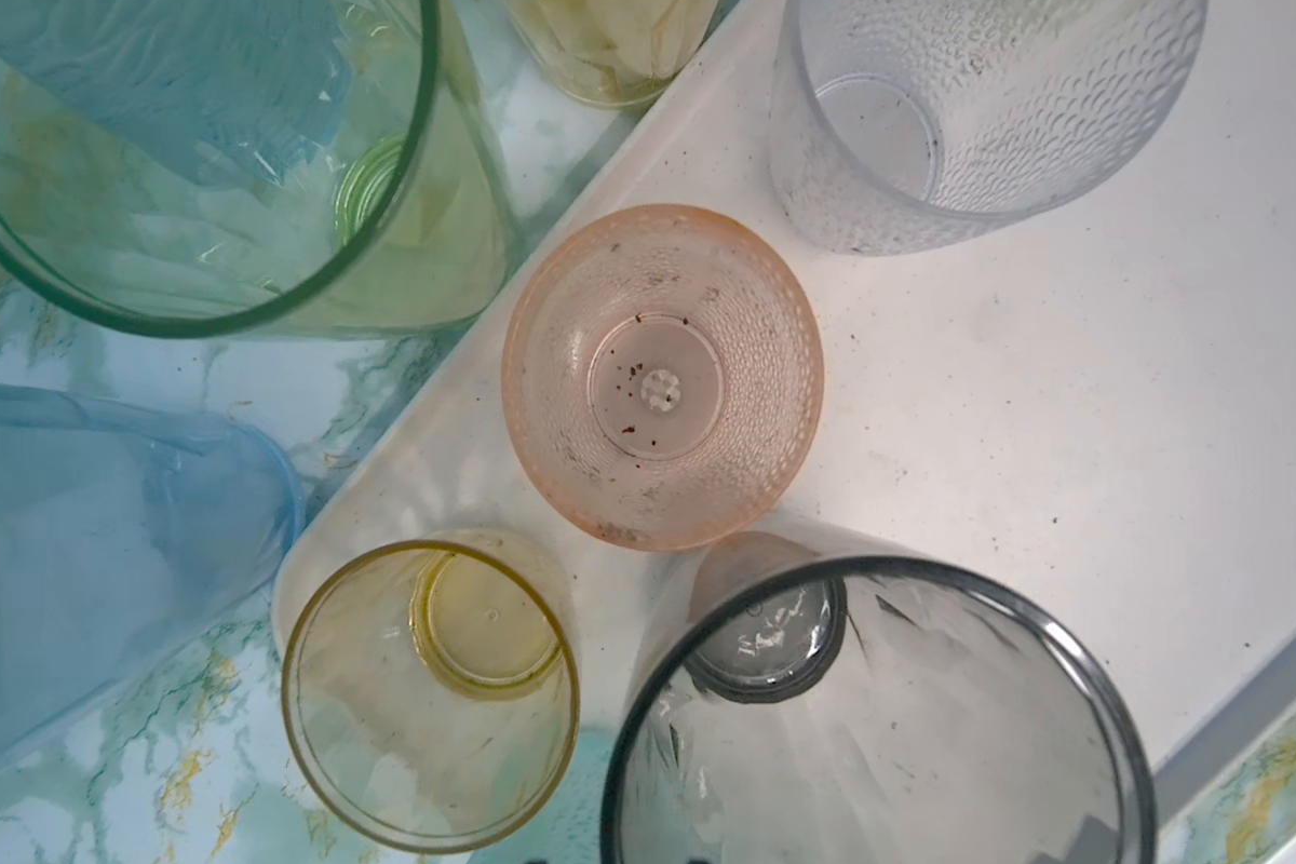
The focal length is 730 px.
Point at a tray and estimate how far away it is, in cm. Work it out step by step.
Pixel: (1195, 402)
Endpoints: (654, 107), (1250, 742)
Span in the image = √((1250 - 654)² + (742 - 107)²) = 871 px
True span ≈ 27.0 cm
Distance = focal length × true span / span in the image = 730 × 27.0 / 871 = 22.6 cm
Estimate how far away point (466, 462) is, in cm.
25.0
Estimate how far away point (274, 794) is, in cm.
26.8
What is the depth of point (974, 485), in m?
0.241
